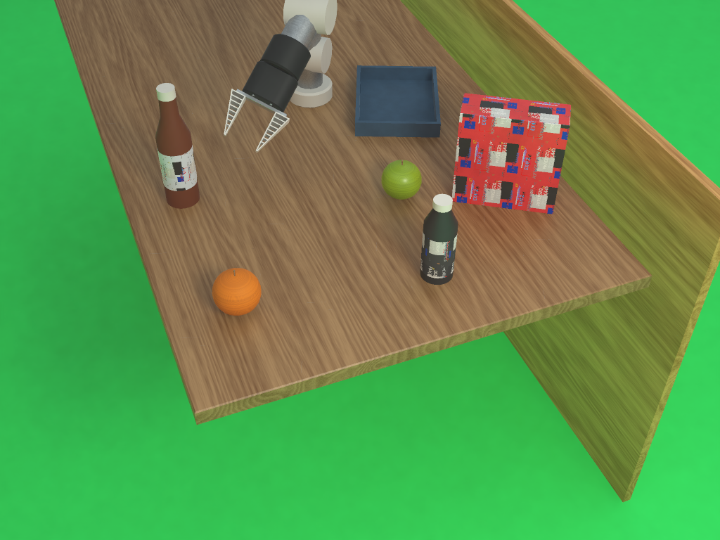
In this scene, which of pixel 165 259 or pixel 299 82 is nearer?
pixel 165 259

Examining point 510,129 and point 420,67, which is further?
point 420,67

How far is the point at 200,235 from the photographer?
5.198 ft

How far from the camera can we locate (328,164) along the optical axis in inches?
68.32

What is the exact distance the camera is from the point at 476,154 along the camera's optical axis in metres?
1.575

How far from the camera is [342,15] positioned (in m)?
2.158

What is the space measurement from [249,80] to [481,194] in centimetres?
45.4

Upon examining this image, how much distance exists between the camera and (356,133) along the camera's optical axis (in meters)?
1.797

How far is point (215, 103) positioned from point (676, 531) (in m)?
1.345

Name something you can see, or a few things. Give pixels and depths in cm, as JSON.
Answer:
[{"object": "tray", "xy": [397, 102], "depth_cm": 188.6}]

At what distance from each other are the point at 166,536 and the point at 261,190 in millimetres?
814

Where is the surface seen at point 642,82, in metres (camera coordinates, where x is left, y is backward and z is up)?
(-1.022, -3.315, 0.678)

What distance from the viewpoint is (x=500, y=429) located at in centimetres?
218.4

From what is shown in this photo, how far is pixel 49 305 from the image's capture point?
2477mm

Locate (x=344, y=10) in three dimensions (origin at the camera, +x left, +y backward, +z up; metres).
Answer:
(0.036, -2.176, 0.616)

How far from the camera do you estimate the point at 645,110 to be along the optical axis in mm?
3186

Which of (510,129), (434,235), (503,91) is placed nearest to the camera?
(434,235)

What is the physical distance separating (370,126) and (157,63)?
537 millimetres
